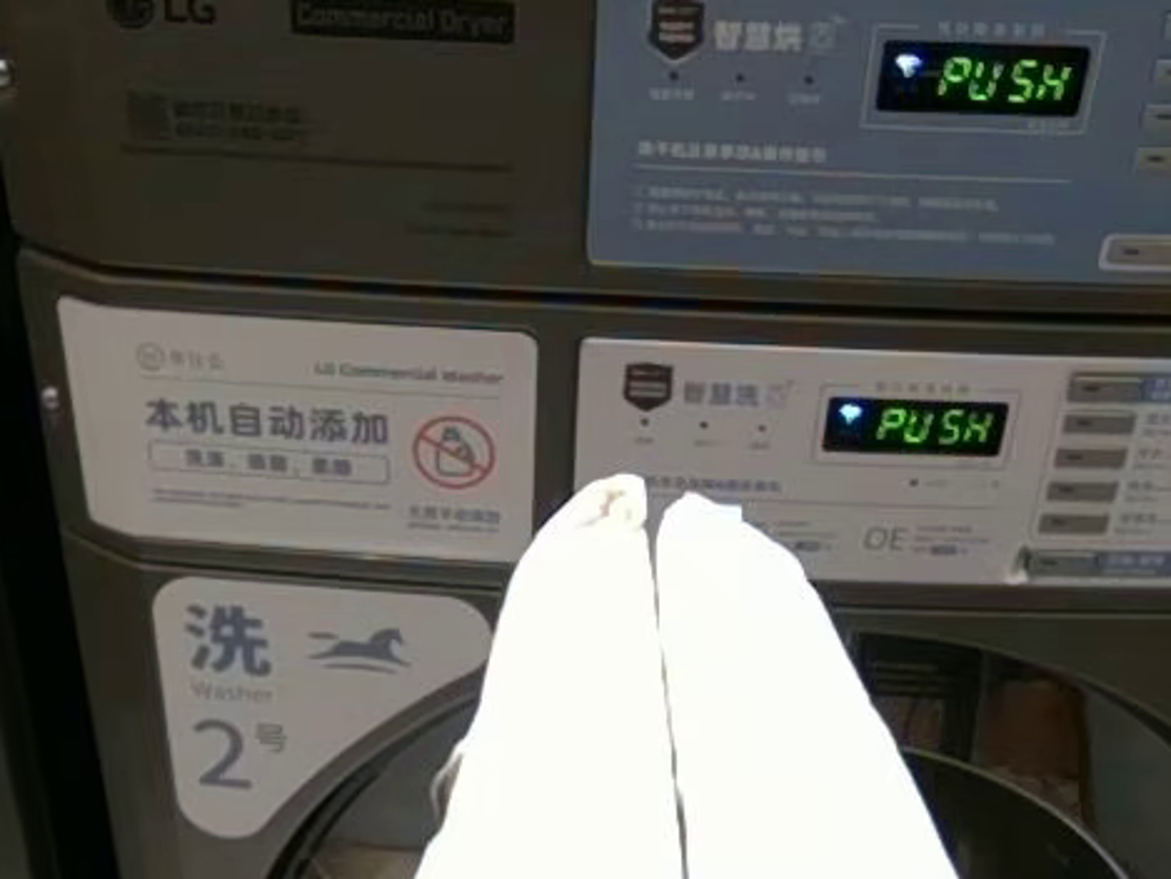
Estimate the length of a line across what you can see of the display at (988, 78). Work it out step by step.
True span ≈ 7.0 cm
Opposite edges: (880, 75), (1085, 82)
Span in pixels = √((1085 - 880)² + (82 - 75)²) = 205 px
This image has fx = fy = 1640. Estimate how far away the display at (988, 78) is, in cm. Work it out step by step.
Distance = focal length × true span / span in pixels = 1640 × 7.0 / 205 = 56.0 cm
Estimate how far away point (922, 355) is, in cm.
62.0
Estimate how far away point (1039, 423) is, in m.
0.635
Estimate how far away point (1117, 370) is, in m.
0.621
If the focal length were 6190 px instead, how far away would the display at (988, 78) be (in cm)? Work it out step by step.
Distance = focal length × true span / span in pixels = 6190 × 7.0 / 205 = 211.4 cm
